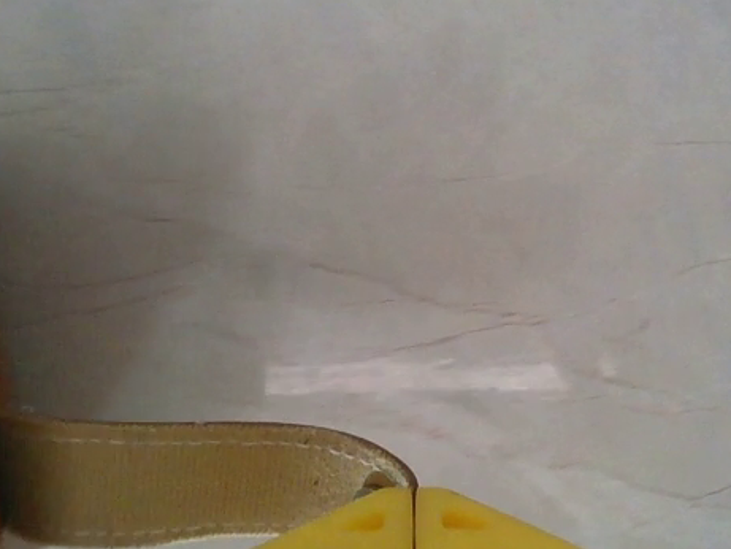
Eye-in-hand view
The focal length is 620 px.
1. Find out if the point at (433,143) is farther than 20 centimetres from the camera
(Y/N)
N
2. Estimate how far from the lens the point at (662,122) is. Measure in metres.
roughly 0.125 metres
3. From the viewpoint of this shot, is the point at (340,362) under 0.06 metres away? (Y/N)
N
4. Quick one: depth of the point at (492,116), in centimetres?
roughly 12.9 centimetres
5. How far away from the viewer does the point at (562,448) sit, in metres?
roughly 0.149 metres
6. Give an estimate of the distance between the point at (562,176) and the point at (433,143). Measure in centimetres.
roughly 2.8 centimetres
